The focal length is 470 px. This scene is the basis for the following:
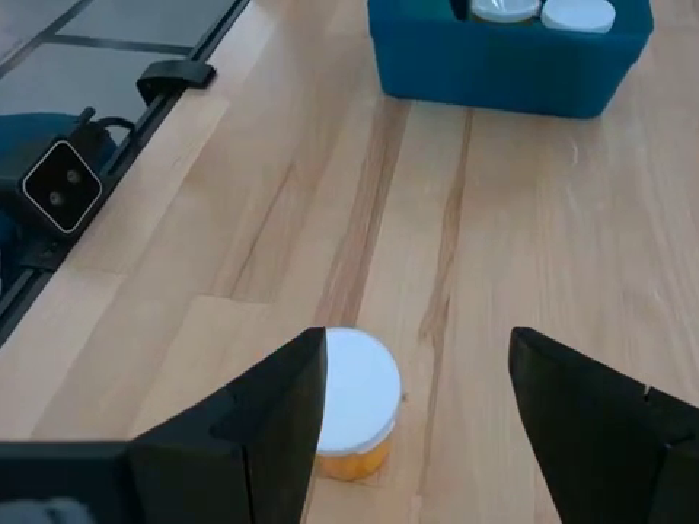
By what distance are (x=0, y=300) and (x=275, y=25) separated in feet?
1.052

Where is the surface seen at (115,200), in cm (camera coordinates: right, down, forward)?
(-15.5, -4.1, 32.0)

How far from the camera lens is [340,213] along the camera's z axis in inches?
11.75

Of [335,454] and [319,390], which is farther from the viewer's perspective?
[335,454]

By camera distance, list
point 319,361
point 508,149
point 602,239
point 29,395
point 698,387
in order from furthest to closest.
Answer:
1. point 508,149
2. point 602,239
3. point 29,395
4. point 698,387
5. point 319,361

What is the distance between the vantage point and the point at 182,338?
0.255 m

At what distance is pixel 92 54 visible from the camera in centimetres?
203.4

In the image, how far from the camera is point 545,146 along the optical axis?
1.058 feet

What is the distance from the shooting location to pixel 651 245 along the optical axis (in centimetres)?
26.7

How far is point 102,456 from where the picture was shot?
0.117ft

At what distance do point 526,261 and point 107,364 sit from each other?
9.21 inches

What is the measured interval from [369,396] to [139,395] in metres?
0.136

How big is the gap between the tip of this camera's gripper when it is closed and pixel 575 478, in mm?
42

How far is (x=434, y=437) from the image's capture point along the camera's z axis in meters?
0.214

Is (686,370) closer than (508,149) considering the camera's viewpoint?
Yes

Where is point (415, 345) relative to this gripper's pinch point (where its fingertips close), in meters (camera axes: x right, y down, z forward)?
(0.018, 0.024, 0.133)

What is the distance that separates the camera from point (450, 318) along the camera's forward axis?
249mm

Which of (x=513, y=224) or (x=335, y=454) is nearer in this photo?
(x=335, y=454)

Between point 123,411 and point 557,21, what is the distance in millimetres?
335

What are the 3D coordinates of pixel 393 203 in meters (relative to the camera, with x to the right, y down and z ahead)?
(0.029, -0.038, 0.301)

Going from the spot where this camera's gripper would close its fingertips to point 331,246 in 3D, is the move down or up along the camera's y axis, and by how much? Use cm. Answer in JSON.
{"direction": "up", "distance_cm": 2.8}

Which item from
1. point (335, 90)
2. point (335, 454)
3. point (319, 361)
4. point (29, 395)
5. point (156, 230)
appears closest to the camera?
point (319, 361)

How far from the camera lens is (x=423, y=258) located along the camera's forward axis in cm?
27.4

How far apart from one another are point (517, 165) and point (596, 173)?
51mm

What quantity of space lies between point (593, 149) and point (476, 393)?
0.656 ft

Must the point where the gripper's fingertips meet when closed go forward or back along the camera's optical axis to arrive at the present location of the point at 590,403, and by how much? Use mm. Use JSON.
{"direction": "back", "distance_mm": 37}

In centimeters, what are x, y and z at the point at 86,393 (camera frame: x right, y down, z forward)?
(-13.1, 6.6, 24.1)
